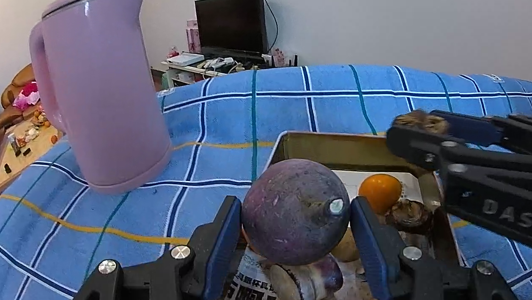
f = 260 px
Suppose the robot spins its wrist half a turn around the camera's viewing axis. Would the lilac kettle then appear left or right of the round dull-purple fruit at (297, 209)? Right
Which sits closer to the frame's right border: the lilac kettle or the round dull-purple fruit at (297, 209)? The round dull-purple fruit
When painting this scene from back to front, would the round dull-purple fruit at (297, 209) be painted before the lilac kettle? No
